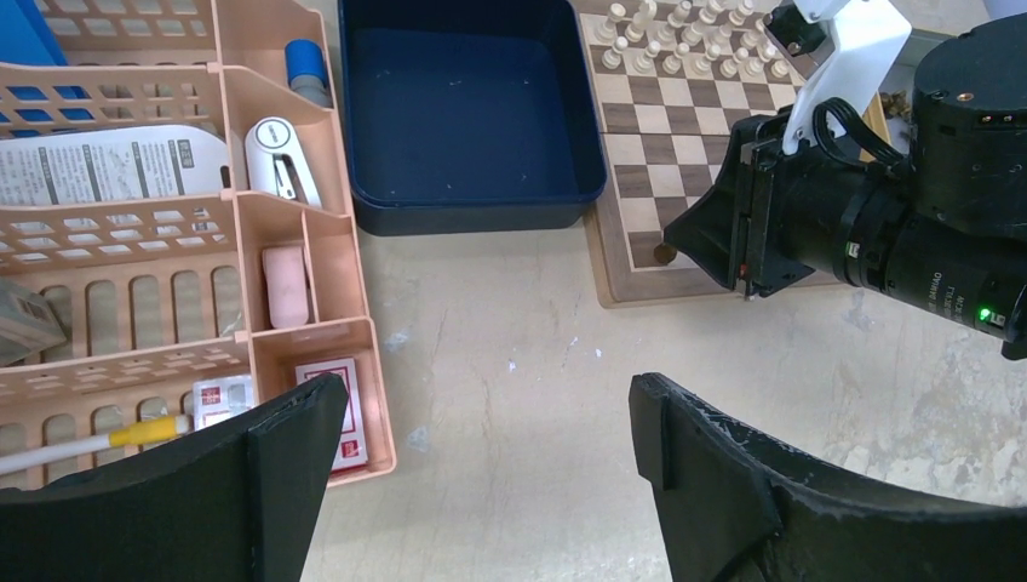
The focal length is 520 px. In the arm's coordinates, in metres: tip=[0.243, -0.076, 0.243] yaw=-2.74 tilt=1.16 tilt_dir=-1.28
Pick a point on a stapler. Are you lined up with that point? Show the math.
Stapler: at (276, 163)
Spot straight below the gripper: (422, 431)
Offset right in the picture ≈ -0.108 m
Offset up in the picture ≈ 0.160 m
Picture right, in the arm's axes = (cos(yaw), sin(yaw)) = (cos(-2.74), sin(-2.74)) = (-0.920, -0.391)
Picture up, in the arm's axes = (-sin(yaw), cos(yaw)) = (0.391, -0.920)
Move = offset right · picture right + offset up · picture up = -0.108 · (-0.920, -0.391) + 0.160 · (0.391, -0.920) = (0.162, -0.105) m
New position = tip + move = (0.243, -0.076) + (0.162, -0.105) = (0.405, -0.181) m
Length of the move = √(0.162² + (-0.105)²) = 0.193 m
Lined up (within 0.02 m)? 0.193 ≥ 0.02, so no
